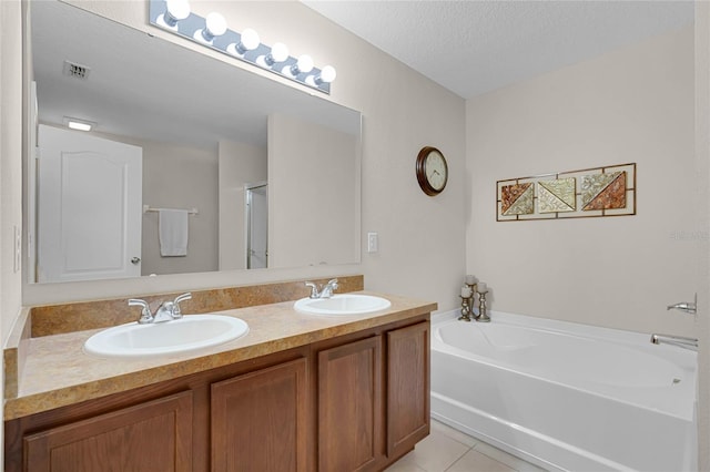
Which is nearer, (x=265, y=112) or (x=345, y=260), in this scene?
(x=265, y=112)

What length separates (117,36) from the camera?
1.36 meters

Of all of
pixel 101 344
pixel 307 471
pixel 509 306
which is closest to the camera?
pixel 101 344

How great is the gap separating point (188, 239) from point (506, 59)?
2.43 metres

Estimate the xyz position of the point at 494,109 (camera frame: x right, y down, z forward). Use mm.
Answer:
(1211, -1105, 3023)

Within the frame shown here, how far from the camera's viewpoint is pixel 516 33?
86.5 inches

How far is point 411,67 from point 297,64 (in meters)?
1.07

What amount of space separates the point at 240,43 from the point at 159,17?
344mm

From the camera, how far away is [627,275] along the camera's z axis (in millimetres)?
2348

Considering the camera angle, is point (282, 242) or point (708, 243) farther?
point (282, 242)

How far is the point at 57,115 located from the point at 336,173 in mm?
1304

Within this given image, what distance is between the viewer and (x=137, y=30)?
1396 millimetres

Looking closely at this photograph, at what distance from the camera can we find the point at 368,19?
2.07 meters

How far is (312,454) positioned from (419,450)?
3.00 ft

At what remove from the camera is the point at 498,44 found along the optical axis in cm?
232

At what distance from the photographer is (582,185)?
2.53 metres

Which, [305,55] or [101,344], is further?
[305,55]

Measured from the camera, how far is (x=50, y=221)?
1224mm

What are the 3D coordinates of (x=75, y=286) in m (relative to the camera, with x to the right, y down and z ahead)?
(-1.01, 0.18, 1.26)

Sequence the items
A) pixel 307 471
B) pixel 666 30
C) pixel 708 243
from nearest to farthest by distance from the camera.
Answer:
1. pixel 708 243
2. pixel 307 471
3. pixel 666 30

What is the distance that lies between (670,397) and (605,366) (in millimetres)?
838

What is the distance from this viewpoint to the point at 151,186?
57.6 inches

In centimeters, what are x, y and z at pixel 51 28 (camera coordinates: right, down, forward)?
(-109, -74, 124)
